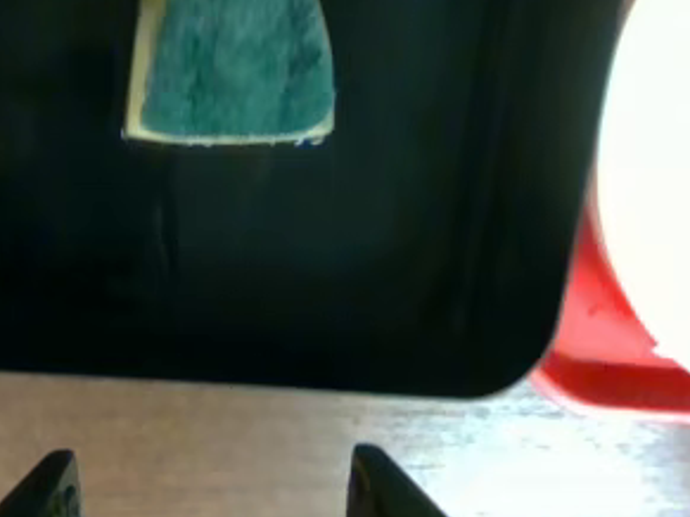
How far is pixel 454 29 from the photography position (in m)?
0.239

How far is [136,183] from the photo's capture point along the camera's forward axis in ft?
0.716

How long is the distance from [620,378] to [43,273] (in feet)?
0.638

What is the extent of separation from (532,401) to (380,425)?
2.18 inches

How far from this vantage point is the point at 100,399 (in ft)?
0.761

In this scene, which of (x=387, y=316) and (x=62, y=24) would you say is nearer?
(x=62, y=24)

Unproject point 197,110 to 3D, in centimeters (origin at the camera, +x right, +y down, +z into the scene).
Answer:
(-3.7, -3.7, 19.0)

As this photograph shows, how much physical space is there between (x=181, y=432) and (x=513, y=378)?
0.102 m

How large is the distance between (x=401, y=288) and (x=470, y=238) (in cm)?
2.7

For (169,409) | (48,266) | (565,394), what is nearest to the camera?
(48,266)

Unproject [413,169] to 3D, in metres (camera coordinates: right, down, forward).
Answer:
(0.020, -0.028, 0.245)

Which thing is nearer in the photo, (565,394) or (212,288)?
(212,288)

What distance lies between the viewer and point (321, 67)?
7.81 inches

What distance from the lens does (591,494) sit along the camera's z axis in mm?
299

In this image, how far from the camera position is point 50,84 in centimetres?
20.4

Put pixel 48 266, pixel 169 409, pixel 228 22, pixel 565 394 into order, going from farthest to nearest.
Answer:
pixel 565 394 → pixel 169 409 → pixel 48 266 → pixel 228 22

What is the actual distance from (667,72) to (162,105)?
16.7 cm

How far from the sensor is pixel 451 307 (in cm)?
25.7

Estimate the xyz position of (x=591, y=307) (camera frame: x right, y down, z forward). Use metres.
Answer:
(0.081, 0.016, 0.277)

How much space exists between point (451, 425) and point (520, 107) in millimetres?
108

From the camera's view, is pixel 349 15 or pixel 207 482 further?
pixel 207 482

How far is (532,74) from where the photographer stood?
24.0cm

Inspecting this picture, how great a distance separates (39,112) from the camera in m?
0.205
